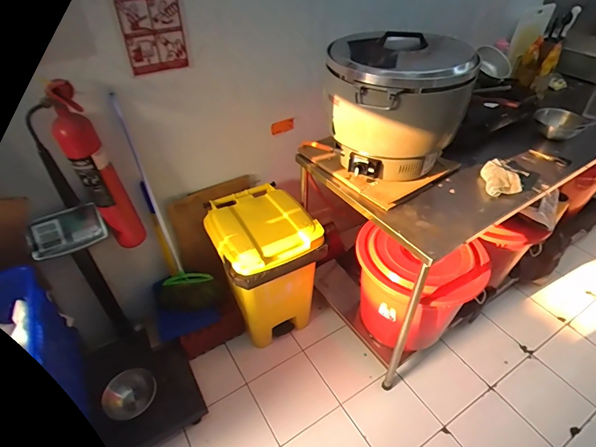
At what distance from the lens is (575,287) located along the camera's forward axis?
6.481 feet

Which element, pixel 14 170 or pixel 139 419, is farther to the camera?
pixel 139 419

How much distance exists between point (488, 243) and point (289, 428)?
109.7 cm

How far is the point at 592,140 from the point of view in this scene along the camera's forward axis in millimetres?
1907

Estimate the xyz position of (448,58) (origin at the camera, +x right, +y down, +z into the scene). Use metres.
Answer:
(0.743, -0.813, 1.824)

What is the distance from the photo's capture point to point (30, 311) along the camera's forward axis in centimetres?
99.6

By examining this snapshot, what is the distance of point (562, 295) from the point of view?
1940mm

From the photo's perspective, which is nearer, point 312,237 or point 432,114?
point 432,114

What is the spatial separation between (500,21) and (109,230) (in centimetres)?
201.4

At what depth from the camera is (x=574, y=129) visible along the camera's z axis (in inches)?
58.92

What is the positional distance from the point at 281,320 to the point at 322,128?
2.948 feet

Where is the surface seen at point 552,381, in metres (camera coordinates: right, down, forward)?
(1.119, 0.694, 1.625)

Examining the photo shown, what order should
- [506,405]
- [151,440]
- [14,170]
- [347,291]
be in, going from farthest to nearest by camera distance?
[347,291], [506,405], [151,440], [14,170]

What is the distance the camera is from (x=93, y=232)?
123.8 cm

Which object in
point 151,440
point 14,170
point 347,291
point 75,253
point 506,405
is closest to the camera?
point 14,170

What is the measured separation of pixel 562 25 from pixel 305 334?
187.5 centimetres

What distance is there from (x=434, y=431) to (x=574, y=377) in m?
0.711

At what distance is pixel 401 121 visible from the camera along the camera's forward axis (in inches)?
42.88

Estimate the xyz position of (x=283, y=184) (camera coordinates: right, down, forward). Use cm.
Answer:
(-6.9, -19.3, 182.6)

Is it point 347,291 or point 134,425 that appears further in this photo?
point 347,291

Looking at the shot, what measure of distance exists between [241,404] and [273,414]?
0.455 ft

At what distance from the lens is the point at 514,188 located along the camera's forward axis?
49.46 inches

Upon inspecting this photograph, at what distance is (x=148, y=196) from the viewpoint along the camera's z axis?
1.378m
